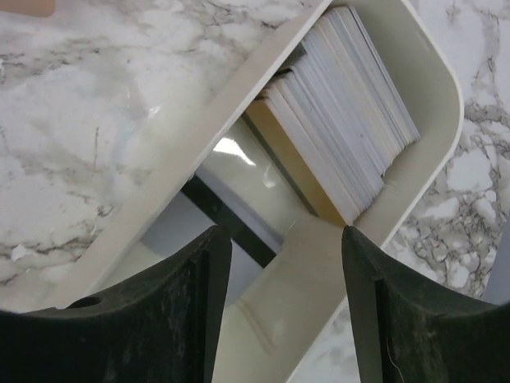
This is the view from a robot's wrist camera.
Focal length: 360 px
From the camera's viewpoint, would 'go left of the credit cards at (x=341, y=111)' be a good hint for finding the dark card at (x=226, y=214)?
yes

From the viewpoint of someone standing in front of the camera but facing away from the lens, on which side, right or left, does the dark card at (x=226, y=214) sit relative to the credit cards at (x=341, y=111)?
left

